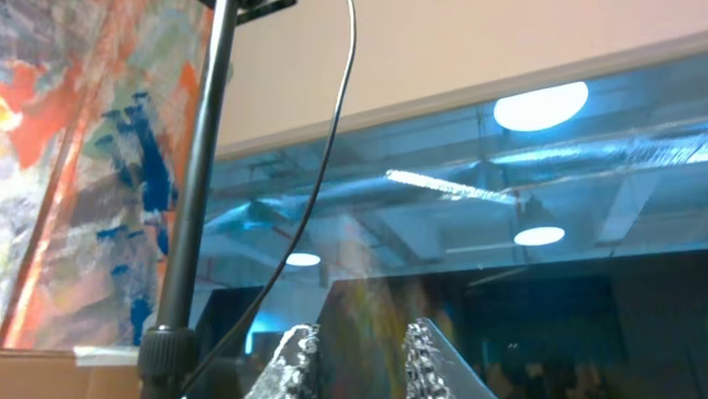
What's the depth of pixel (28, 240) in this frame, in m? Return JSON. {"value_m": 0.950}
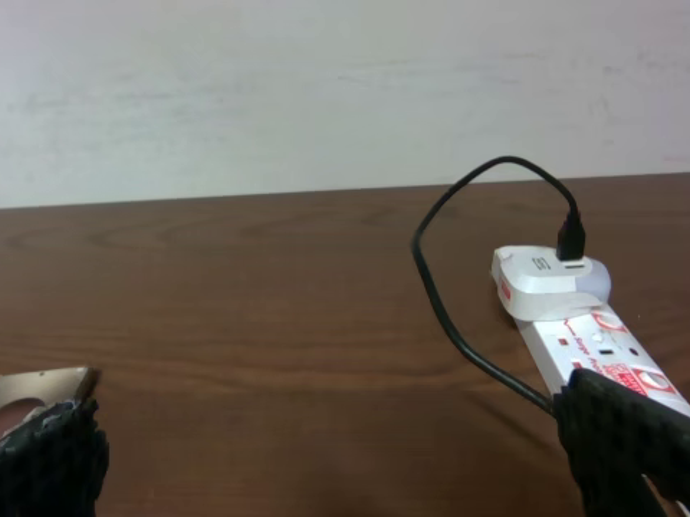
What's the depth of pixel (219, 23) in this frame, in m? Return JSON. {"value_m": 0.515}
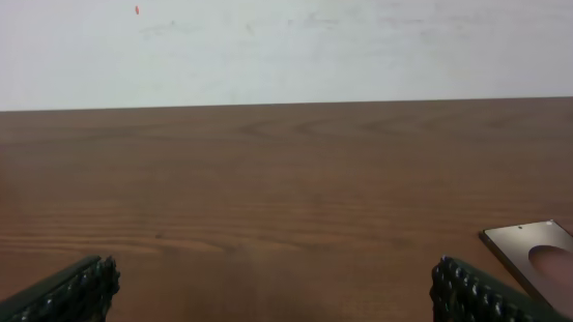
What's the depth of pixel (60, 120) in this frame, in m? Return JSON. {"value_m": 0.555}
